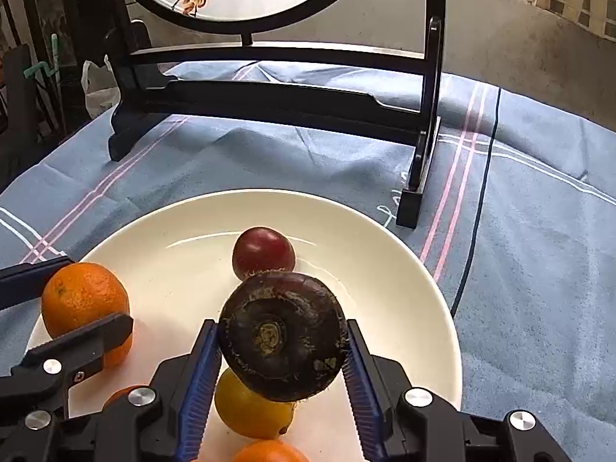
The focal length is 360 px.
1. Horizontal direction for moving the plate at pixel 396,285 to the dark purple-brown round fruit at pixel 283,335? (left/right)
Left
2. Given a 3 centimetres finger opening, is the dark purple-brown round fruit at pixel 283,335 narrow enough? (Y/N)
N
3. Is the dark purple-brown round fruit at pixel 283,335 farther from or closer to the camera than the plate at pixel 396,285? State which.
Closer
